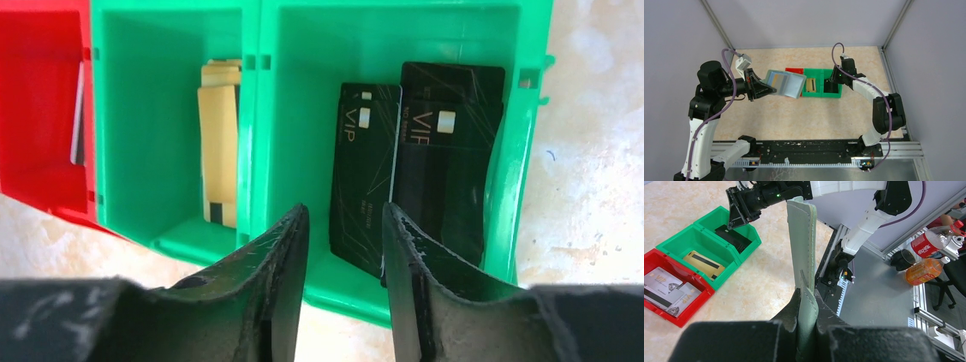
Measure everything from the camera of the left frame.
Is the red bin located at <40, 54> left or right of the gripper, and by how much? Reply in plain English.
From here, 24.0 cm to the left.
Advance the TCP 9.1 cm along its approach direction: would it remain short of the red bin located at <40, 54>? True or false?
true
